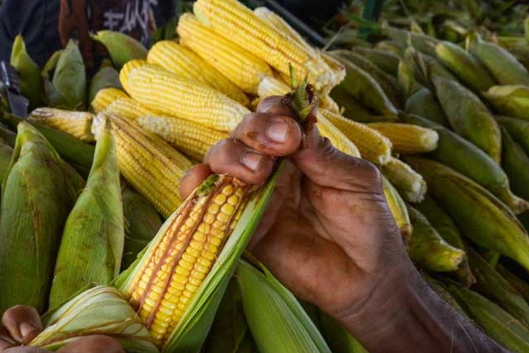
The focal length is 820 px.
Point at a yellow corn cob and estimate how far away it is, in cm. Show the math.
Position in the image: (185, 256)
Opposite edges: (144, 321), (232, 178)
Apparent size = √((232 - 144)² + (321 - 178)²) = 168 px
Real size ≈ 12.0 cm
Depth = focal length · real size / apparent size = 820 · 12.0 / 168 = 58.6 cm
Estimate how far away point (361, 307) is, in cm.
64.8
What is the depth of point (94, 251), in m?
0.698
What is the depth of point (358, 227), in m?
0.624
